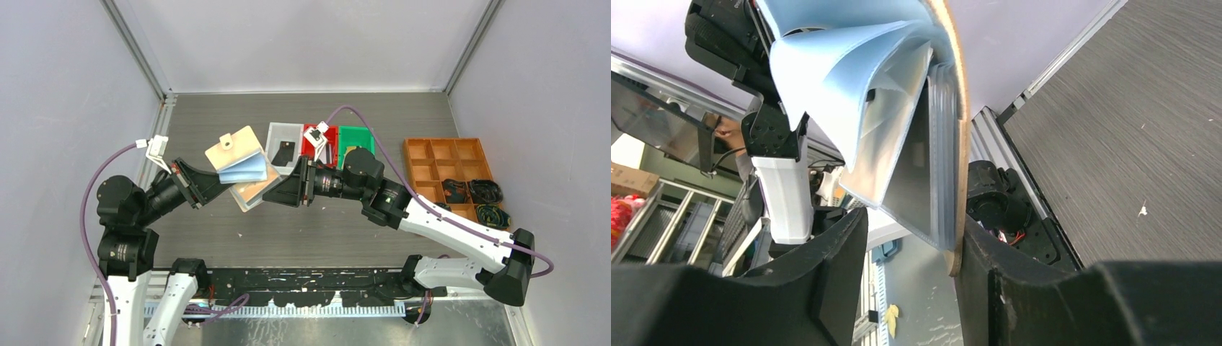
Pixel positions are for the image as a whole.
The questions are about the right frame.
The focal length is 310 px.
the sleeves at (848, 94) left-right relation to gripper ... Left.
distance from camera to the sleeves at (848, 94) ... 10.3 centimeters.
